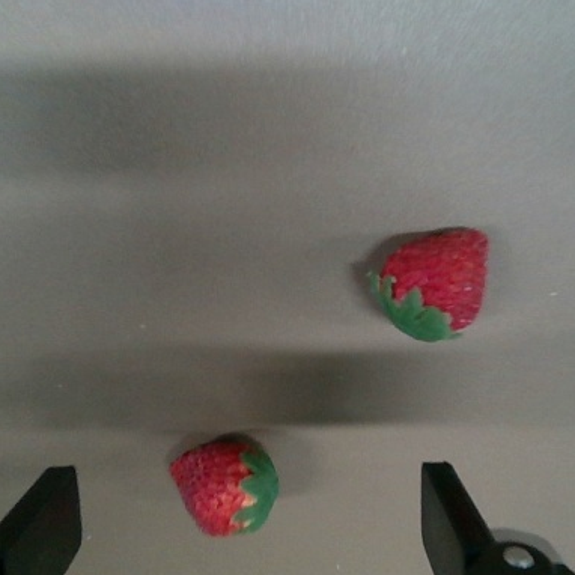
- Would a ruler show the strawberry located at (226,486) as wider than 68 mm?
- no
- Camera-to-strawberry located at (226,486) range in mm? Tell me briefly.
- Roughly 193 mm from the viewpoint.
